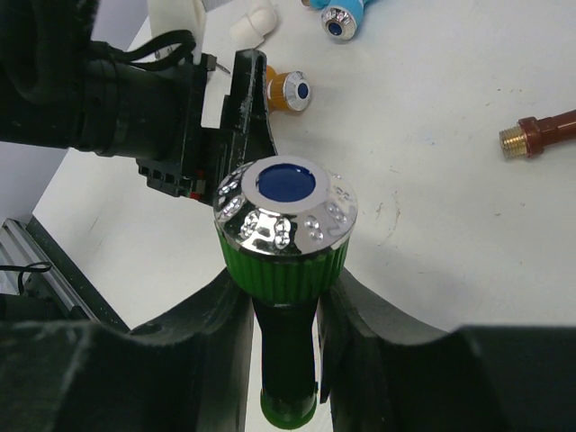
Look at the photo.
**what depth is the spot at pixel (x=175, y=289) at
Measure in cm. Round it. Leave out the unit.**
38

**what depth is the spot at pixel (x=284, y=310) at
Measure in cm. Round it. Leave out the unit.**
10

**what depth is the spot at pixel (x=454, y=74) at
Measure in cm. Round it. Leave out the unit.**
30

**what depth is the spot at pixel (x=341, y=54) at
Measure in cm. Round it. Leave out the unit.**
37

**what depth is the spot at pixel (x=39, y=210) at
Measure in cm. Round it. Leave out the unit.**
62

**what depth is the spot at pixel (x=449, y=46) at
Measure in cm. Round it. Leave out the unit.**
31

